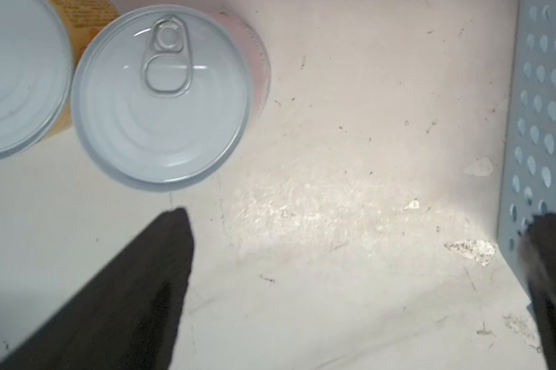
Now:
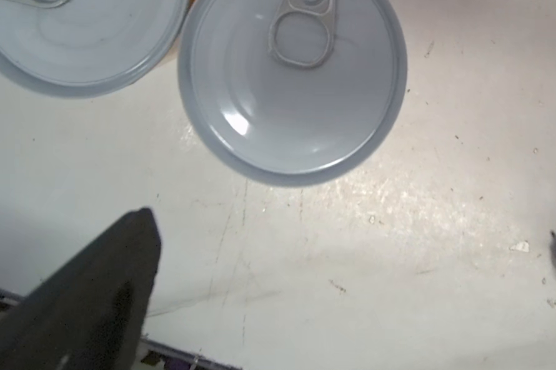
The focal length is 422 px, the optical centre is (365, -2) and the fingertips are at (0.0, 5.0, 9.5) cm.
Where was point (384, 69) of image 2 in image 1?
[236, 81]
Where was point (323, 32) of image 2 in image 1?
[182, 65]
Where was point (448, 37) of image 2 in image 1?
[316, 49]
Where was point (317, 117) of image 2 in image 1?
[191, 130]
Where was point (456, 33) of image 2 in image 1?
[322, 44]
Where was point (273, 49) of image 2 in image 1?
[146, 87]
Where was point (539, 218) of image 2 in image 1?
[422, 178]
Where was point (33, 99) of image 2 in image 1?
out of view
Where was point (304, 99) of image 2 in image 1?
[178, 119]
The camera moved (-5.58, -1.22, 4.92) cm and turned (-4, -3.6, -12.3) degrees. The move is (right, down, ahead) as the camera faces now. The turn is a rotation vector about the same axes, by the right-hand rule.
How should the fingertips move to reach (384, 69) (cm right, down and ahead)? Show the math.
Match in image 1: (236, 81)
Lens distortion: small
Without the rotation = (236, 81) rotated by (4, 3.6, 12.3) degrees = (254, 24)
Shift in x = 254 − 384 = -130 px
Pixels from centre = 254 − 365 = -111 px
Depth = (focal length × move right − pixels from centre × move ahead) / shift = (422 × (-5.58) − (-111) × 4.92) / (-130) = (-2354.76 − (-546.12)) / (-130) = -1808.64 / (-130) = 13.9 cm
Right of the camera = (x − centre x) × depth / focal length = (384 − 365) × 13.9 / 422 = 0.6 cm
Down from the camera = (y − centre y) × depth / focal length = (69 − (-2)) × 13.9 / 422 = 2.3 cm
Offset = (right, down, depth) − fingertips = (0.6, 2.3, 13.9) − (0.0, 5.0, 9.5) = (0.6, -2.7, 4.4) cm
Between the fingers? no
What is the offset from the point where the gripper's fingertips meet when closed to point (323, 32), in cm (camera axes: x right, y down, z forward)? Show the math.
Match in image 1: (182, 65)
Lens distortion: small
Without the rotation = (182, 65) rotated by (4, 3.6, 12.3) degrees = (207, -2)
Shift in x = 207 − 323 = -116 px
Pixels from centre = 207 − 365 = -158 px
Depth = (focal length × move right − pixels from centre × move ahead) / shift = (422 × (-5.58) − (-158) × 4.92) / (-116) = (-2354.76 − (-777.36)) / (-116) = -1577.4 / (-116) = 13.6 cm
Right of the camera = (x − centre x) × depth / focal length = (323 − 365) × 13.6 / 422 = -1.4 cm
Down from the camera = (y − centre y) × depth / focal length = (32 − (-2)) × 13.6 / 422 = 1.1 cm
Offset = (right, down, depth) − fingertips = (-1.4, 1.1, 13.6) − (0.0, 5.0, 9.5) = (-1.4, -3.9, 4.1) cm
Between the fingers? no
